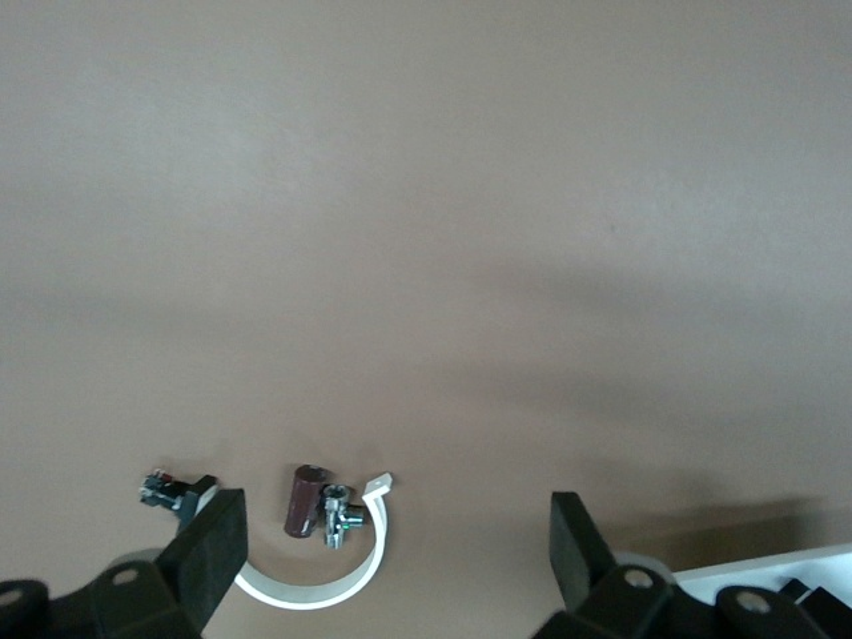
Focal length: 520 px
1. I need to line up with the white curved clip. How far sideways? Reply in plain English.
0.142 m to the left.
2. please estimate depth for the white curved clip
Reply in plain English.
About 0.504 m from the camera.
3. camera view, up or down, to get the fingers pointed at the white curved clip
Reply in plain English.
It has to go down to point at the white curved clip.
